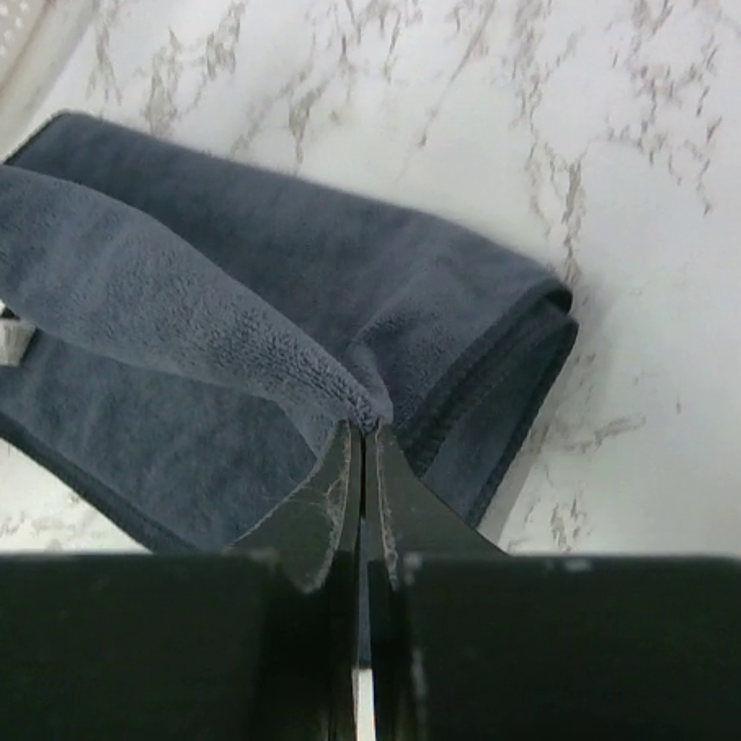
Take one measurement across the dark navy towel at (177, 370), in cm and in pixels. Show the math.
True size ≈ 19.1 cm
Edges: (130, 533), (237, 163)
Apparent size = √((237 - 130)² + (533 - 163)²) = 385 px
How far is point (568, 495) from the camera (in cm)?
23.9
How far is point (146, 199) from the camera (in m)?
0.336
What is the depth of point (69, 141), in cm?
36.8
